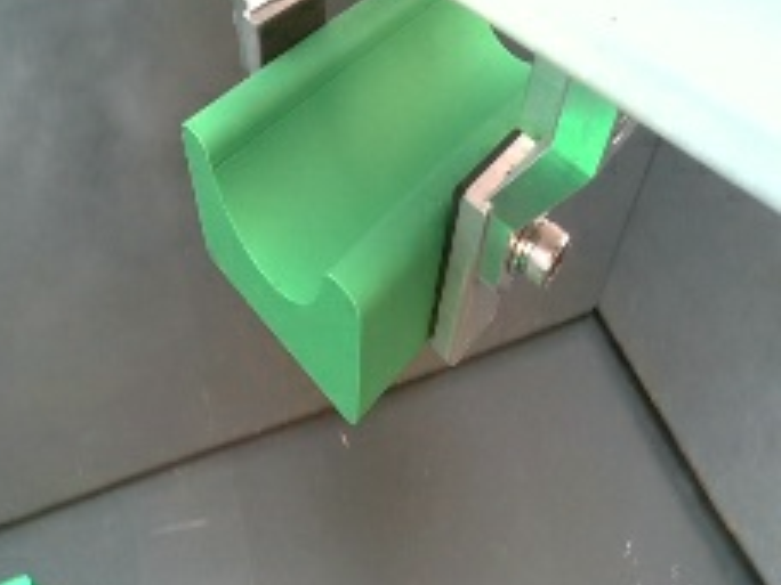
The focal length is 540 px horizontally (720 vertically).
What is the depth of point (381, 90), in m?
0.162
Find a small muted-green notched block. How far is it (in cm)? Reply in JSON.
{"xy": [327, 183], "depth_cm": 14.9}
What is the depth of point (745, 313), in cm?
30.0
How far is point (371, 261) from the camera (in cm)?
11.7
